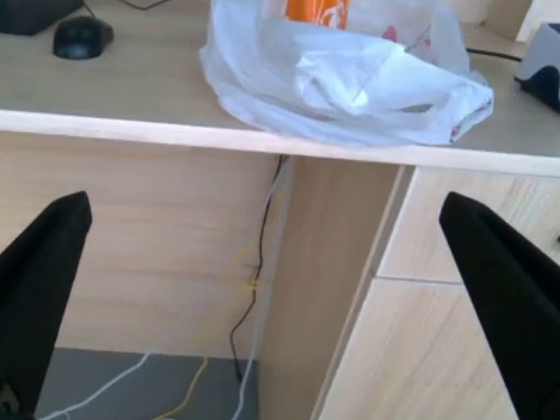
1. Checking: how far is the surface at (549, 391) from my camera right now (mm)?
89 millimeters.
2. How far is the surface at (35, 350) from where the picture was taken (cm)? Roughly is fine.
9 centimeters.
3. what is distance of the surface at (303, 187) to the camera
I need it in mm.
778 millimeters.
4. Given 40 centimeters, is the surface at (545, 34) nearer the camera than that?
No.
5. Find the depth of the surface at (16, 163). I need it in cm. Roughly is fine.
86 centimeters.
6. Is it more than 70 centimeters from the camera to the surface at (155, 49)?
No.
